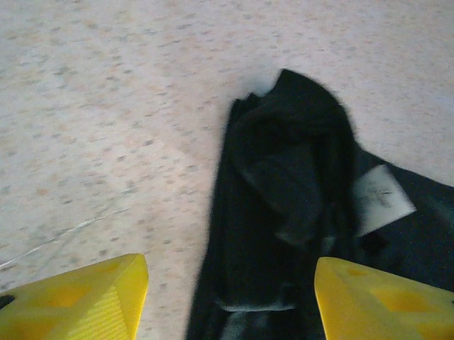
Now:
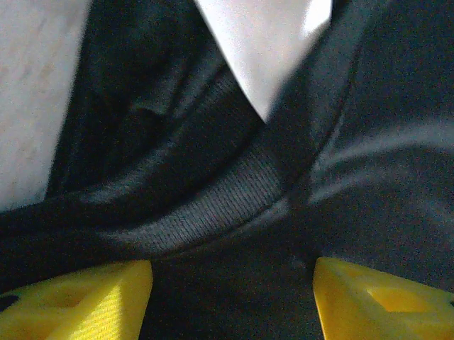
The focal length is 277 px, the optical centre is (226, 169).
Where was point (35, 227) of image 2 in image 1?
[211, 263]
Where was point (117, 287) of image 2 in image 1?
on the gripper
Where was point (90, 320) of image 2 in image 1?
on the gripper
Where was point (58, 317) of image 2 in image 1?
on the gripper
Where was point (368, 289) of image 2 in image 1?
on the gripper
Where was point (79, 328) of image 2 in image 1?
on the gripper
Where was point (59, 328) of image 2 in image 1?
on the gripper
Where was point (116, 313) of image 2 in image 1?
on the gripper
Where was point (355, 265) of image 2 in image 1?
on the gripper
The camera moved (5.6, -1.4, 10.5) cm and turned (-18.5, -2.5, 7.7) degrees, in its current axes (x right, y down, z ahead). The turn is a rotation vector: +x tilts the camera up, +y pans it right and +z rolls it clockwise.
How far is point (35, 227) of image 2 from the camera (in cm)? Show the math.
Match in image 1: (211, 263)
Lens distortion: small
Without the rotation = (211, 263) rotated by (18.5, 2.5, -7.7) degrees = (230, 171)
Parallax in x = 230 - 35 = 195 px
Pixels from centre = 230 - 226 = 4 px
Depth = (focal length * move right - pixels from centre * move ahead) / parallax = (277 * 5.6 - 4 * 10.5) / 195 = (1551.2 - 42) / 195 = 1509.2 / 195 = 7.7 cm
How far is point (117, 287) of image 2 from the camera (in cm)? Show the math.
Match in image 1: it moves with the camera, so can't triangulate
Depth by eye: about 7.0 cm
